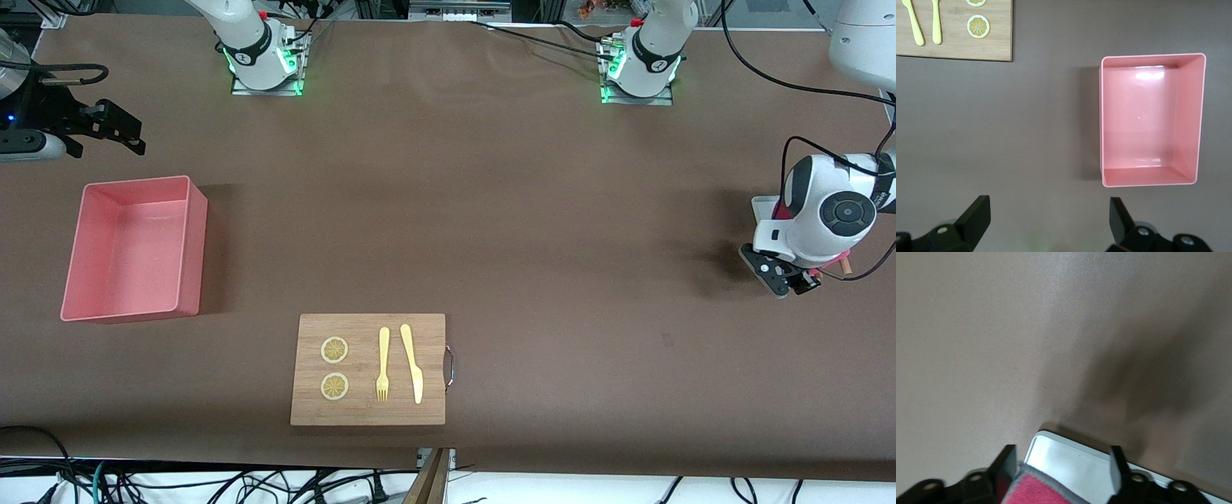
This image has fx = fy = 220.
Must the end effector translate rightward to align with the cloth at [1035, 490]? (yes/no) No.
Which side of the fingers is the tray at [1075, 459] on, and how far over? 0.9 cm right.
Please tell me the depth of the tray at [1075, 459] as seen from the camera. 22.5 cm.
